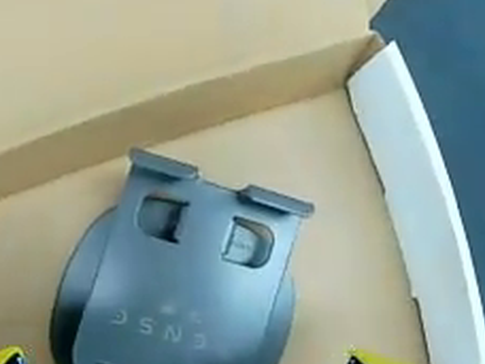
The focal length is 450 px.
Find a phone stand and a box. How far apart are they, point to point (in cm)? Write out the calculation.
Phone stand: pixel (175, 305), depth ≈ 13.4 cm
Box: pixel (420, 198), depth ≈ 13.3 cm
Gap in the image plane ≈ 8.6 cm
Depth gap = 13.4 - 13.3 = 0.1 cm
Straight-line distance = √(gap in the image plane² + depth gap²) = √(8.6² + 0.1²) = 8.6 cm
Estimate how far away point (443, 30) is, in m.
0.169
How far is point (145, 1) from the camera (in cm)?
10.7
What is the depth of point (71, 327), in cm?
14.8
